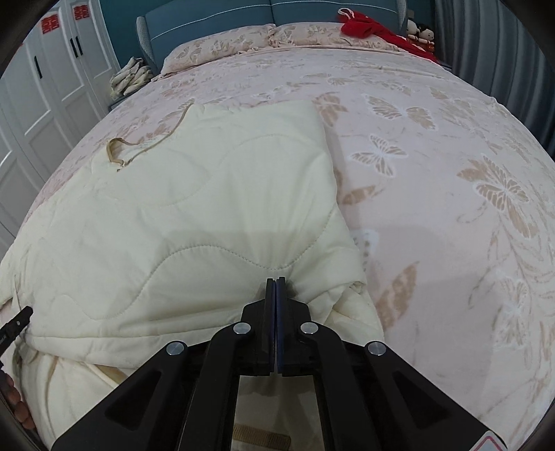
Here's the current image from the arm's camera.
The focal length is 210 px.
Depth reading at the spot at (x=291, y=188) in inches? 5.2
Of the spot at (x=195, y=366) and the spot at (x=399, y=271), which has the smaller depth? spot at (x=195, y=366)
The spot at (x=342, y=285) — depth in inches? 4.0
